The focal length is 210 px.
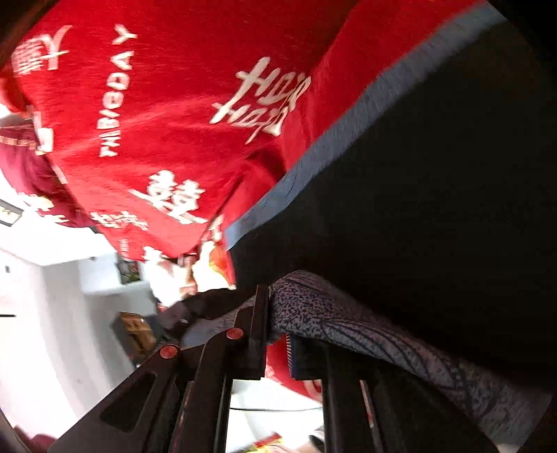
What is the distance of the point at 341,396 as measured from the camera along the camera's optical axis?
0.047m

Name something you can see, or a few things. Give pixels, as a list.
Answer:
- pale white wall [45, 314]
- brown cardboard box [136, 331]

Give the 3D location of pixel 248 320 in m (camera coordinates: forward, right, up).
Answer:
(0.091, -0.012, -0.037)

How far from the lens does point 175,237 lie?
74.5cm

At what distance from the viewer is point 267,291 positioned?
4.32 inches

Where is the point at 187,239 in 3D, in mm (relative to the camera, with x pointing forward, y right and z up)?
(750, -321, -9)

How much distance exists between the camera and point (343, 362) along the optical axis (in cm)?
6.1

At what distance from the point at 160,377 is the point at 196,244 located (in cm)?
79.3

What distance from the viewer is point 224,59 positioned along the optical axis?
157 mm

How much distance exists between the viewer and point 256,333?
0.081 m

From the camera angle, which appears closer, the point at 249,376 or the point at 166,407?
the point at 166,407

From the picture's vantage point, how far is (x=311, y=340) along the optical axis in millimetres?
76

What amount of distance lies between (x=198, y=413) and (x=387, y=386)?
58 millimetres

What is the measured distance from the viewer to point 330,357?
0.213 feet

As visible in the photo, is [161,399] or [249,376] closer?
[161,399]

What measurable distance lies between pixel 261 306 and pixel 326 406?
0.188 feet

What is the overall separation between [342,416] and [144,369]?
0.066 meters

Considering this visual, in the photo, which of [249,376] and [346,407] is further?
[249,376]
